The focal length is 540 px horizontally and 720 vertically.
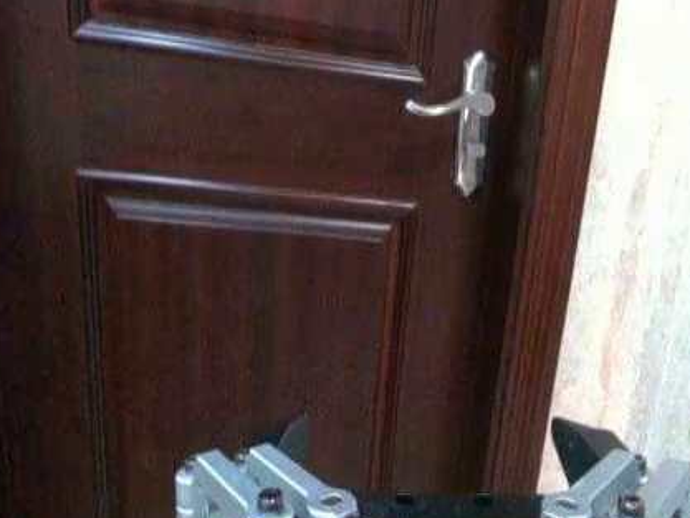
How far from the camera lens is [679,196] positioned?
0.665 metres

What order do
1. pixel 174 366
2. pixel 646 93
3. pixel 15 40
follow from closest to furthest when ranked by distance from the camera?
pixel 646 93
pixel 15 40
pixel 174 366

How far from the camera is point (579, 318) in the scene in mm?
709

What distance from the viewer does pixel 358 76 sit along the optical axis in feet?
2.412

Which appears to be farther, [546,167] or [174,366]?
[174,366]

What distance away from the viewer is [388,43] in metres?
0.727

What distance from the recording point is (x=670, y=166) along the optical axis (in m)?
0.656

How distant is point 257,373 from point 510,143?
0.453 m

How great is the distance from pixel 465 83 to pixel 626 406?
41.5cm

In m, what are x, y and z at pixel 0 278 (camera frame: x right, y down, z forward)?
(-0.467, 0.020, 0.802)

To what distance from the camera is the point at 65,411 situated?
85.6cm

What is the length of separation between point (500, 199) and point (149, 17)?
500 millimetres

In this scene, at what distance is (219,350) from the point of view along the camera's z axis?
0.832 metres

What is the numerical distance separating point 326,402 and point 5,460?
476 millimetres

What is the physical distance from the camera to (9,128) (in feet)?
2.496

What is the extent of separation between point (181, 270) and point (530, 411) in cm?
51.4

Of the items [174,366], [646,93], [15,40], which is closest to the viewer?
[646,93]

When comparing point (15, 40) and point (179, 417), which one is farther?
point (179, 417)

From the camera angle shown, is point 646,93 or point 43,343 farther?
point 43,343

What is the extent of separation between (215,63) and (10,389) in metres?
0.472

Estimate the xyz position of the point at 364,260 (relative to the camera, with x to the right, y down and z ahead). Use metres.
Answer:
(0.033, 0.002, 0.799)

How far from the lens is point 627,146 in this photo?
65.4 centimetres

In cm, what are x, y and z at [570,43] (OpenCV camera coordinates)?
(27.5, -19.6, 63.0)
